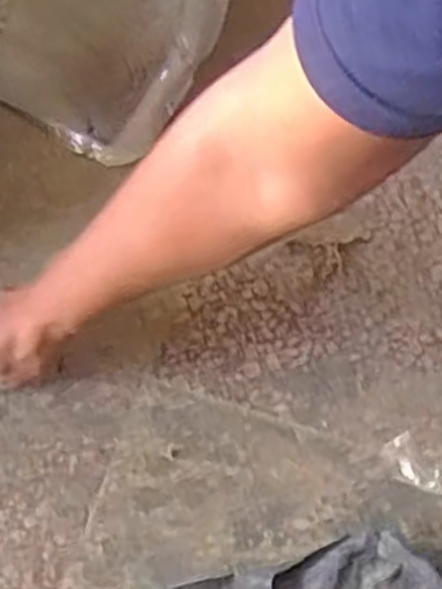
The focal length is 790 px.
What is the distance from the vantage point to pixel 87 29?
0.837 meters

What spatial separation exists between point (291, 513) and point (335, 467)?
52 millimetres

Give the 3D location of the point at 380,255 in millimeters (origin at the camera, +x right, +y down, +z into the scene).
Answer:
(150, -38, 760)

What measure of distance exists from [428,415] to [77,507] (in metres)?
0.295

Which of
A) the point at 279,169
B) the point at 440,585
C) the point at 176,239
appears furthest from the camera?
the point at 440,585

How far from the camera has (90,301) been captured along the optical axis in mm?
553

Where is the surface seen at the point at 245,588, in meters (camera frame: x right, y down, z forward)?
(0.016, 0.208, 0.598)

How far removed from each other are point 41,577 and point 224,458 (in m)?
0.167

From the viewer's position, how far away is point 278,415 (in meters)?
0.682

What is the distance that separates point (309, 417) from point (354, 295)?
12.7cm

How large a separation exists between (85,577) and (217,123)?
381mm

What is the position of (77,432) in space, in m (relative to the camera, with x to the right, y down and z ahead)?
(-0.122, 0.115, 0.678)

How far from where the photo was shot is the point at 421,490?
0.646m

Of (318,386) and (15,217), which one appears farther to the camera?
(15,217)

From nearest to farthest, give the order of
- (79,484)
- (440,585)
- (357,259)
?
(440,585) < (79,484) < (357,259)

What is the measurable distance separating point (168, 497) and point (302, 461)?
0.111 metres

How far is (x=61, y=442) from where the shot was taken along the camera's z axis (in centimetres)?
67.5

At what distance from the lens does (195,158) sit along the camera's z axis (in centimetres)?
44.5

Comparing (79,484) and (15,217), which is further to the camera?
(15,217)

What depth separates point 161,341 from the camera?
0.718m

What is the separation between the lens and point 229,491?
0.652 meters

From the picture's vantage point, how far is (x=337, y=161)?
0.384 m

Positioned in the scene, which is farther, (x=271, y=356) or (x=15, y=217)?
(x=15, y=217)
